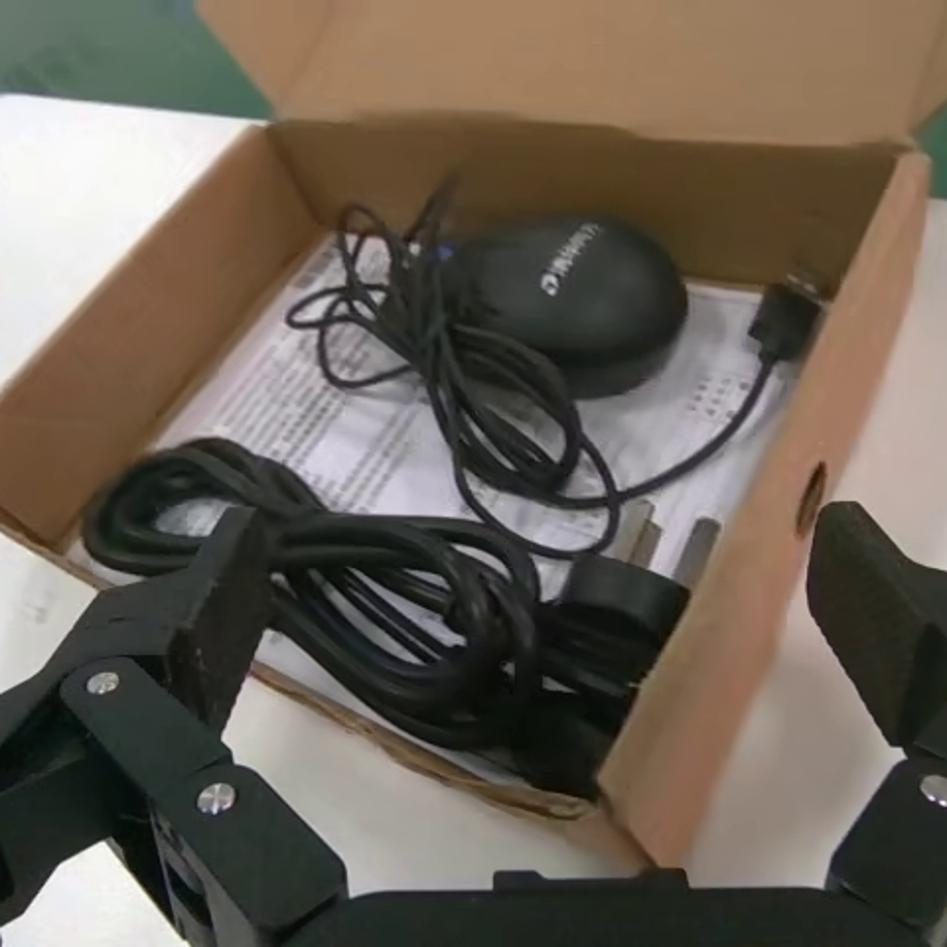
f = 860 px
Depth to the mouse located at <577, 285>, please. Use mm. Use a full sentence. The z-distance from the camera to the mouse located at <577, 285> is 239 mm.
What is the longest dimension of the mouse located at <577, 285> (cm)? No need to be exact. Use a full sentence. Based on the photo, the length of the mouse located at <577, 285> is estimated at 7 cm.
